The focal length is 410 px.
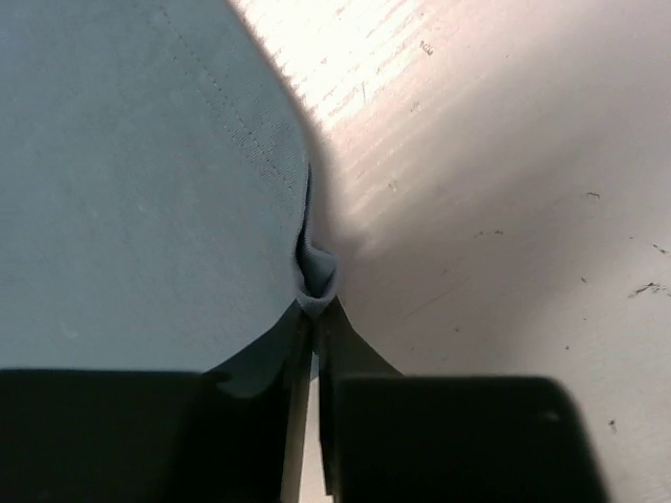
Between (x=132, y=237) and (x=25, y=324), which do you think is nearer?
(x=132, y=237)

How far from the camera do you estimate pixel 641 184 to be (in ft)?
0.391

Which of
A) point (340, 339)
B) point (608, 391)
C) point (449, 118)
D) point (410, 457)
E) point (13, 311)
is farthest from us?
point (13, 311)

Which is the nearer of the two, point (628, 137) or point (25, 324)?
point (628, 137)

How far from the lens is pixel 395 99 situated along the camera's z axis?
0.398 ft

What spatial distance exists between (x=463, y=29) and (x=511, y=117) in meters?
0.028

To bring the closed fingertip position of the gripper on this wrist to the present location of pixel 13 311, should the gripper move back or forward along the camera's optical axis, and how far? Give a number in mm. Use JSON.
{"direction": "forward", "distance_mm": 26}

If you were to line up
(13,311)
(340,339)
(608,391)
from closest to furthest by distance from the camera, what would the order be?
(340,339) → (608,391) → (13,311)

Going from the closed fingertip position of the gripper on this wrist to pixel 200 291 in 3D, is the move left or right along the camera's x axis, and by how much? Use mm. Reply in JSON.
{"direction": "left", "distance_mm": 45}

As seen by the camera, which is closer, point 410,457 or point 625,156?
point 410,457

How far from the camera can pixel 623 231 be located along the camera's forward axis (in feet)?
0.408

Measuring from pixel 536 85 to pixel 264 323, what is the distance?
11.9cm

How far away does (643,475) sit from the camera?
6.08 inches

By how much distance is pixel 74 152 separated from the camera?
0.470 ft

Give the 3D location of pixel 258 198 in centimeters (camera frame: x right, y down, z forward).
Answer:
(-2.6, -2.0, 13.9)

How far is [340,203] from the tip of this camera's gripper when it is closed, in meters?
0.038

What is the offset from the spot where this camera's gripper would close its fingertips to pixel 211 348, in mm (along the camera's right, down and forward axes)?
(-44, 20, 16)

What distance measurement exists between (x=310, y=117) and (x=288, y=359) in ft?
0.252

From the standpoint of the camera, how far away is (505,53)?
0.113 m

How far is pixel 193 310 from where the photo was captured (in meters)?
0.160

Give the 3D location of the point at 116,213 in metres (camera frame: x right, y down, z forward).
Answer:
(-0.080, -0.016, 0.150)

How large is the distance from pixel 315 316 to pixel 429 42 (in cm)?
8.4

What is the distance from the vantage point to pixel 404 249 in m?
0.138

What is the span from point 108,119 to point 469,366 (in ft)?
0.500

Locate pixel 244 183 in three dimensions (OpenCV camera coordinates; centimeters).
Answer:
(-3.1, -2.5, 13.8)

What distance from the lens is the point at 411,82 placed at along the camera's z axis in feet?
0.391
